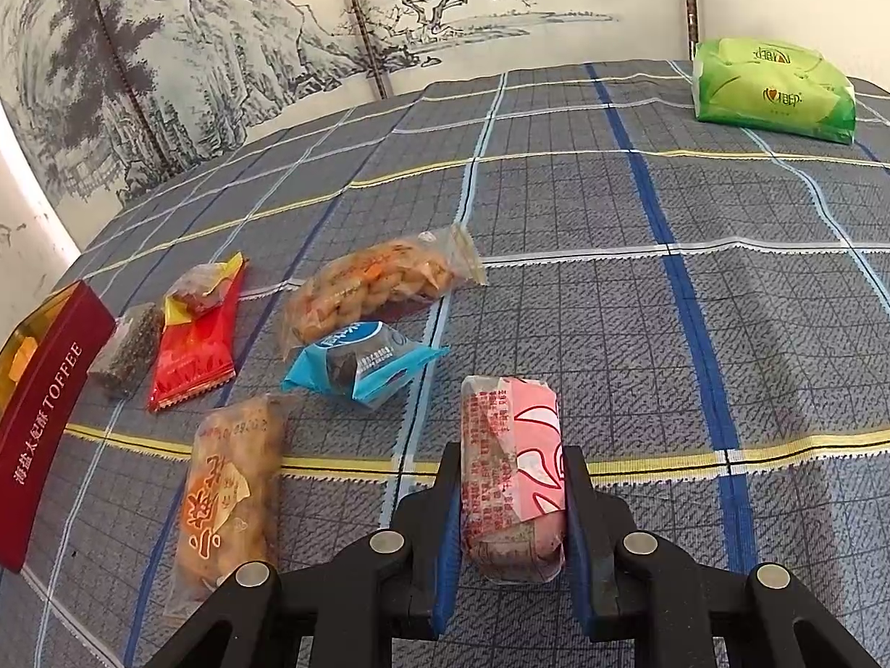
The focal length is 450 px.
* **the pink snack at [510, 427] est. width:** 2.4 cm
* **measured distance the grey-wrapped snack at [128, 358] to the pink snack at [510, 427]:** 24.3 cm
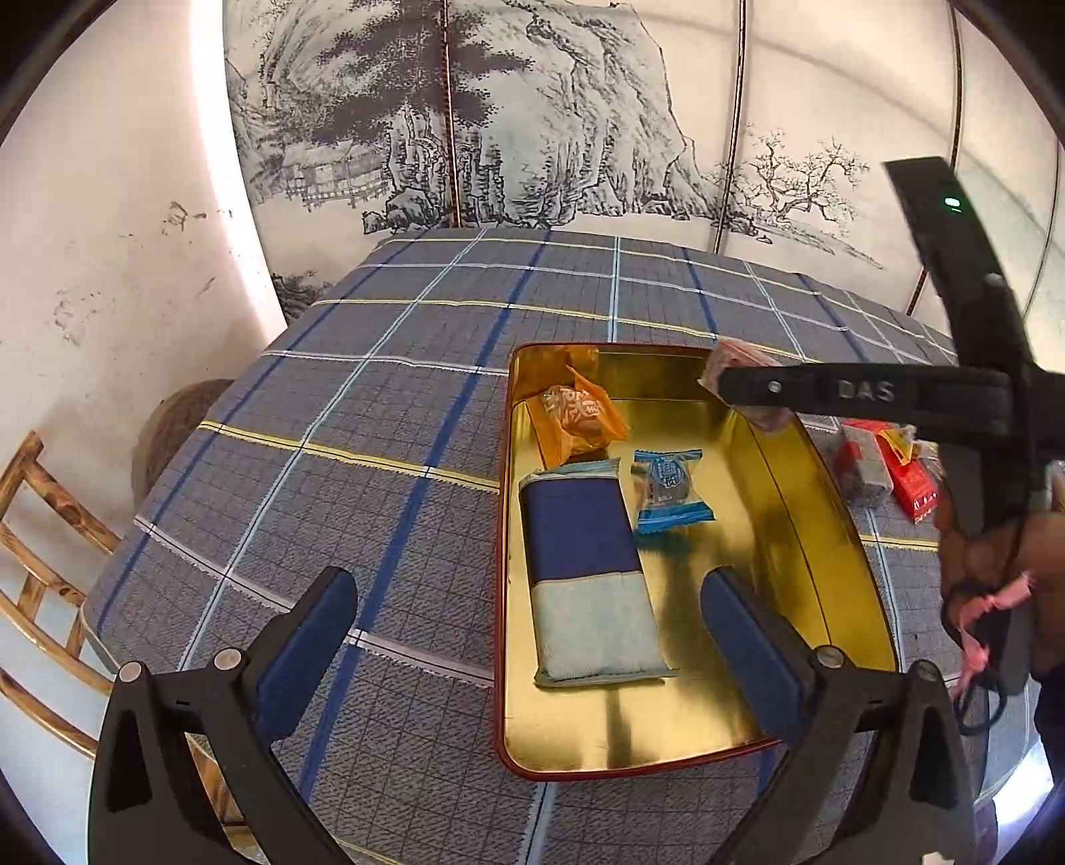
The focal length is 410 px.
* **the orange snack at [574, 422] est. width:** 5.2 cm
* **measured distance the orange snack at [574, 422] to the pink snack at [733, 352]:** 10.0 cm
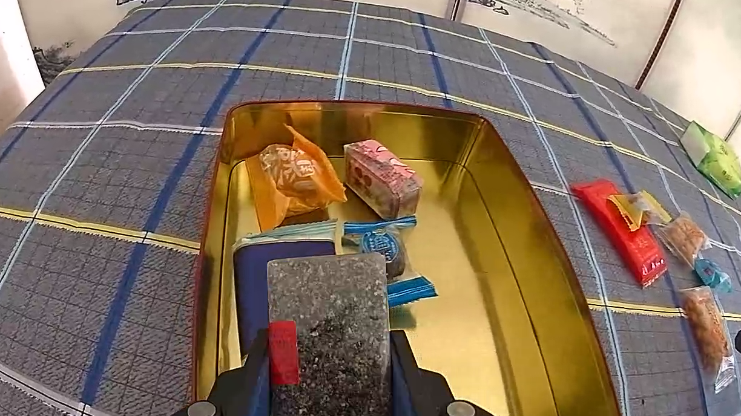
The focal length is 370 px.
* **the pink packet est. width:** 3.4 cm
